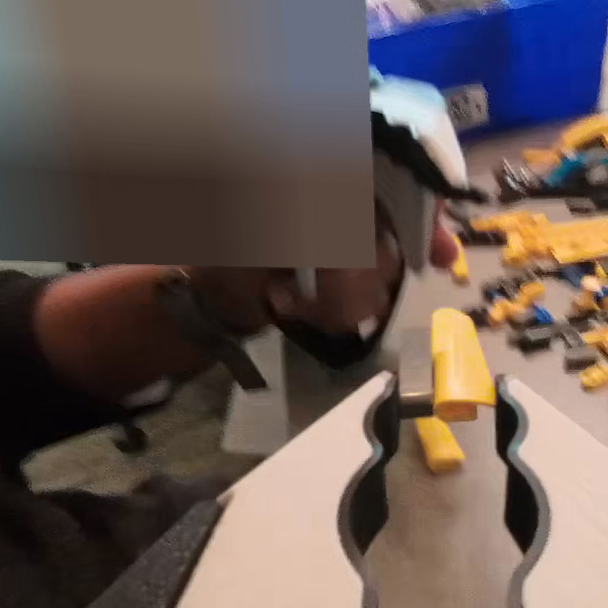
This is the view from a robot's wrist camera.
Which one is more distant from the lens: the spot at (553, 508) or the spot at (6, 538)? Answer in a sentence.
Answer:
For the spot at (553, 508) versus the spot at (6, 538), the deeper object is the spot at (6, 538).
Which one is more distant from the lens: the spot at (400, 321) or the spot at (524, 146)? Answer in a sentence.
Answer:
For the spot at (400, 321) versus the spot at (524, 146), the deeper object is the spot at (524, 146).
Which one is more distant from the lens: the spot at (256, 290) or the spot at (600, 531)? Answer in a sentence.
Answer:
For the spot at (256, 290) versus the spot at (600, 531), the deeper object is the spot at (256, 290).
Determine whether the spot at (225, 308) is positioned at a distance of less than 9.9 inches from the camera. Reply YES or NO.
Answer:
NO
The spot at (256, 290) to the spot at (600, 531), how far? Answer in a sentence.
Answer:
As the crow flies, the spot at (256, 290) to the spot at (600, 531) is 10.8 inches.
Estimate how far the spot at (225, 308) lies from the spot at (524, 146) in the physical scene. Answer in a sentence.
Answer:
distance from the spot at (524, 146) to the spot at (225, 308) is roughly 13.3 inches
